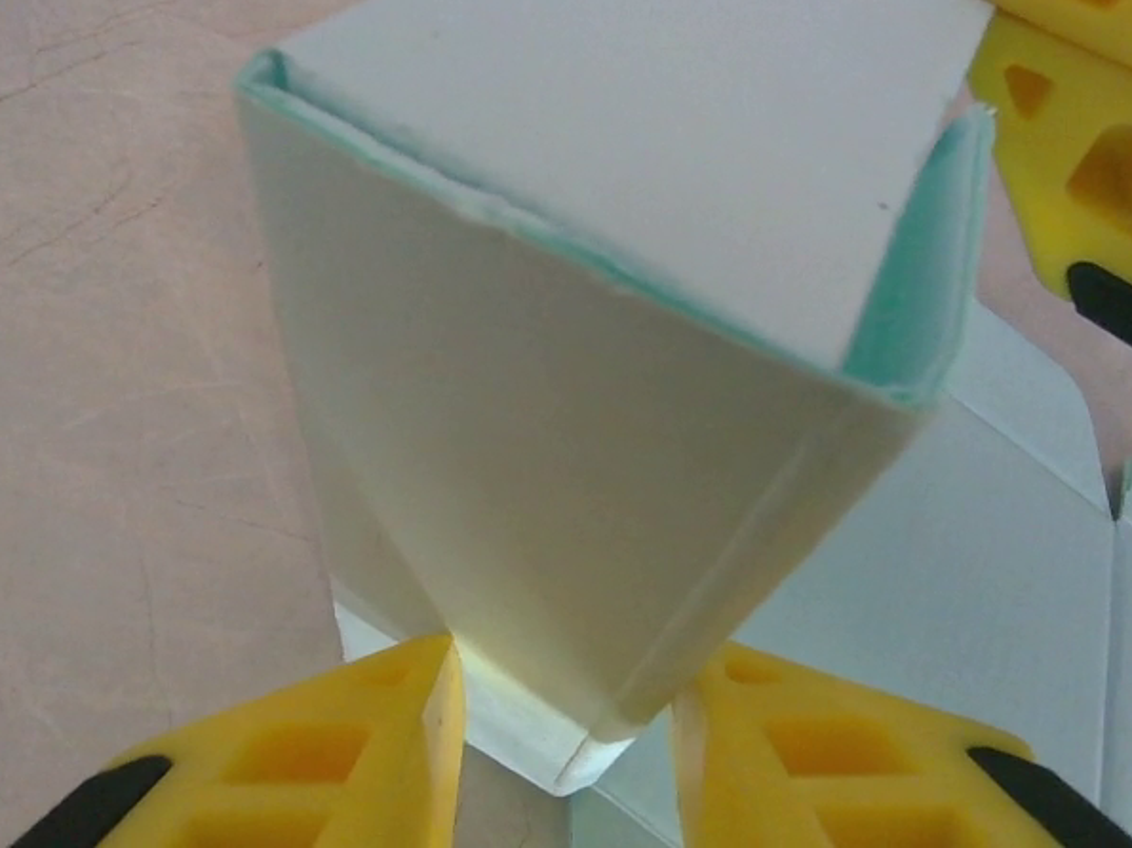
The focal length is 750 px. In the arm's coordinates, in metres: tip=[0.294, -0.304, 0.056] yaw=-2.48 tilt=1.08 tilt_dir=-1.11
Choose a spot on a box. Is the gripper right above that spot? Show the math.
Box: at (586, 409)
Spot straight below the gripper: (564, 676)
Offset right in the picture ≈ -0.018 m (as if seen from straight overhead; perspective puts the point's pixel right of the landing spot)
Offset up in the picture ≈ 0.004 m
Picture right, in the arm's axes = (cos(yaw), sin(yaw)) = (cos(-2.48), sin(-2.48)) = (-0.789, -0.614)
Picture up, in the arm's axes = (-sin(yaw), cos(yaw)) = (0.614, -0.789)
Move = offset right × picture right + offset up × picture up = -0.018 × (-0.789, -0.614) + 0.004 × (0.614, -0.789) = (0.017, 0.008) m
Target = tip + move = (0.294, -0.304) + (0.017, 0.008) = (0.311, -0.296) m
Distance to move = √(0.017² + 0.008²) = 0.019 m
Lined up (within 0.02 m)? 0.019 < 0.02, so yes
